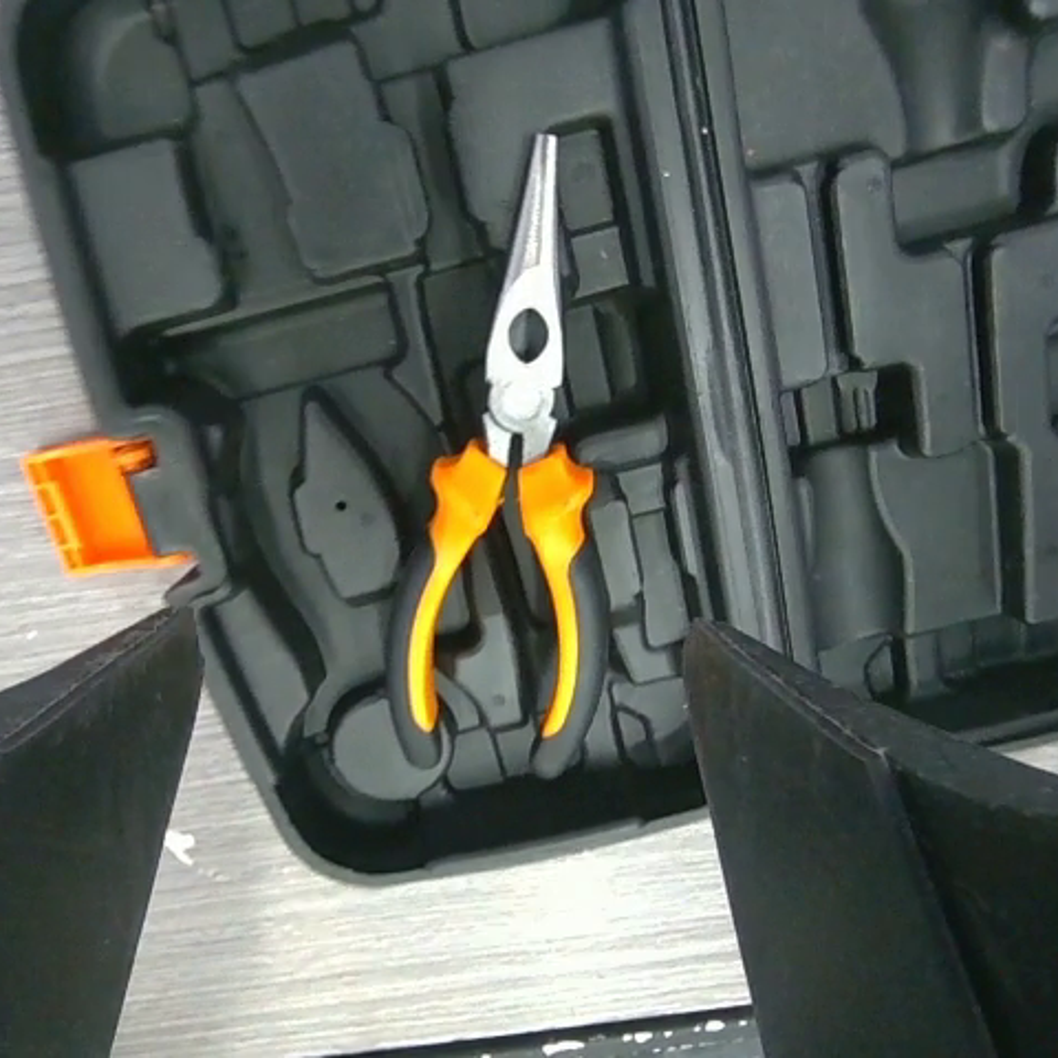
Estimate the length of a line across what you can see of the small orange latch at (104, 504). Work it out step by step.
True span ≈ 3.8 cm
Endpoints: (83, 442), (126, 567)
Span in pixels = √((126 - 83)² + (567 - 442)²) = 132 px
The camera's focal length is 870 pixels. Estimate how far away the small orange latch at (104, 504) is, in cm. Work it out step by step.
Distance = focal length × true span / span in pixels = 870 × 3.8 / 132 = 25.0 cm
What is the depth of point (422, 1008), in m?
0.309
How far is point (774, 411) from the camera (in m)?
0.213
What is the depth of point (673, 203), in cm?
19.8
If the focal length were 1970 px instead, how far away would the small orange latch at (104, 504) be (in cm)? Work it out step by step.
Distance = focal length × true span / span in pixels = 1970 × 3.8 / 132 = 56.7 cm
